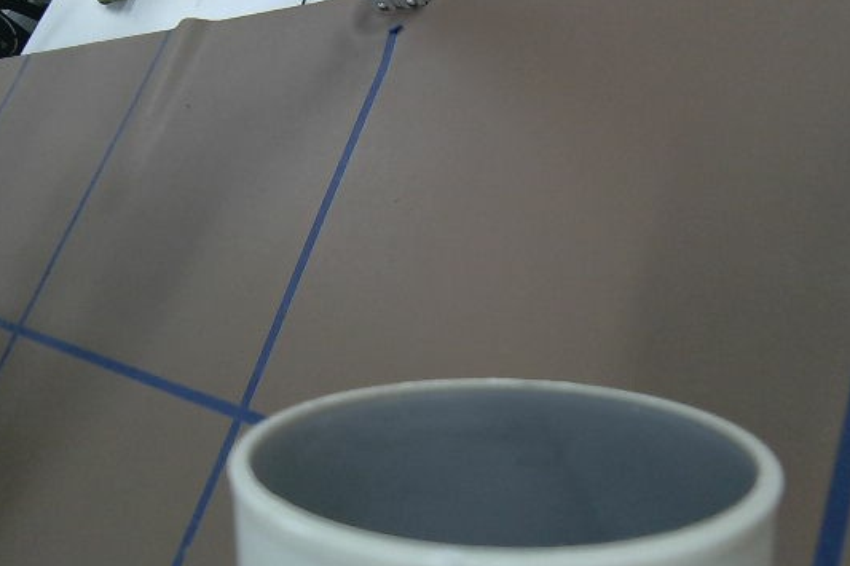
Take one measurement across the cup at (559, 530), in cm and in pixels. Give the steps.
True size ≈ 9.2 cm
Edges: (236, 530), (772, 530)
Size in the image = 772 - 236 = 536 px
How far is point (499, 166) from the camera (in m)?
0.522
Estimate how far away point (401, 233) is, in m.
0.550
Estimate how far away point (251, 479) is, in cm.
11.5
